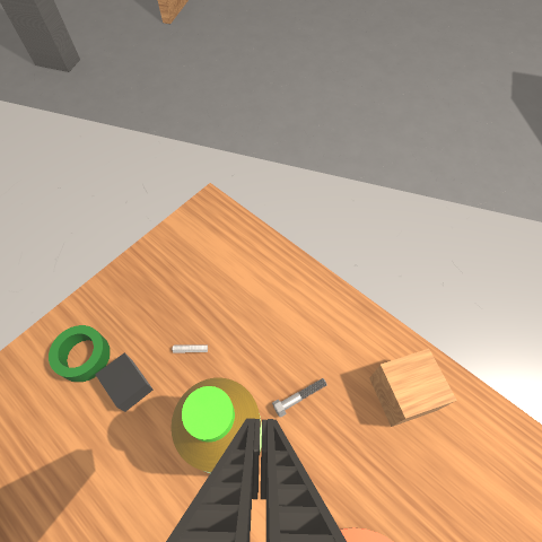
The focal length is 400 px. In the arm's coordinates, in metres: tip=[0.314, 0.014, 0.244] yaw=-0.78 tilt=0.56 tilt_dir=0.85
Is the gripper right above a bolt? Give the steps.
Bolt: pixel (297, 398)
Going straight down, the gripper lands at: (268, 469)
Offset right in the picture ≈ 0.024 m
Offset up in the picture ≈ 0.056 m
Picture right, in the arm's axes = (cos(yaw), sin(yaw)) = (cos(-0.78), sin(-0.78)) = (0.711, -0.703)
Picture up, in the arm's axes = (-sin(yaw), cos(yaw)) = (0.703, 0.711)
Move = offset right · picture right + offset up · picture up = 0.024 · (0.711, -0.703) + 0.056 · (0.703, 0.711) = (0.056, 0.023) m
Target = tip + move = (0.314, 0.014) + (0.056, 0.023) = (0.370, 0.037) m
Length of the move = √(0.056² + 0.023²) = 0.061 m
Lined up (within 0.02 m)? 0.061 ≥ 0.02, so no
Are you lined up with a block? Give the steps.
Block: pixel (411, 387)
Going straight down, the gripper lands at: (268, 469)
Offset right in the picture ≈ 0.113 m
Offset up in the picture ≈ 0.059 m
Picture right, in the arm's axes = (cos(yaw), sin(yaw)) = (cos(-0.78), sin(-0.78)) = (0.711, -0.703)
Picture up, in the arm's axes = (-sin(yaw), cos(yaw)) = (0.703, 0.711)
Move = offset right · picture right + offset up · picture up = 0.113 · (0.711, -0.703) + 0.059 · (0.703, 0.711) = (0.122, -0.037) m
Target = tip + move = (0.314, 0.014) + (0.122, -0.037) = (0.436, -0.023) m
Length of the move = √(0.122² + (-0.037)²) = 0.127 m
Lined up (within 0.02 m)? 0.127 ≥ 0.02, so no
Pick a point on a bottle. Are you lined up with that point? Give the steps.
Bottle: pixel (210, 420)
Going straight down, the gripper lands at: (268, 469)
Offset right in the picture ≈ -0.032 m
Offset up in the picture ≈ 0.019 m
Picture right, in the arm's axes = (cos(yaw), sin(yaw)) = (cos(-0.78), sin(-0.78)) = (0.711, -0.703)
Picture up, in the arm's axes = (-sin(yaw), cos(yaw)) = (0.703, 0.711)
Move = offset right · picture right + offset up · picture up = -0.032 · (0.711, -0.703) + 0.019 · (0.703, 0.711) = (-0.009, 0.036) m
Target = tip + move = (0.314, 0.014) + (-0.009, 0.036) = (0.305, 0.050) m
Length of the move = √((-0.009)² + 0.036²) = 0.037 m
Lined up (within 0.02 m)? 0.037 ≥ 0.02, so no
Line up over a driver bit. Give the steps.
Driver bit: pixel (191, 348)
Going straight down, the gripper lands at: (268, 469)
Offset right in the picture ≈ -0.074 m
Offset up in the picture ≈ 0.101 m
Picture right, in the arm's axes = (cos(yaw), sin(yaw)) = (cos(-0.78), sin(-0.78)) = (0.711, -0.703)
Picture up, in the arm's axes = (-sin(yaw), cos(yaw)) = (0.703, 0.711)
Move = offset right · picture right + offset up · picture up = -0.074 · (0.711, -0.703) + 0.101 · (0.703, 0.711) = (0.018, 0.124) m
Target = tip + move = (0.314, 0.014) + (0.018, 0.124) = (0.332, 0.138) m
Length of the move = √(0.018² + 0.124²) = 0.125 m
Lined up already (within 0.02 m)? 0.125 ≥ 0.02, so no
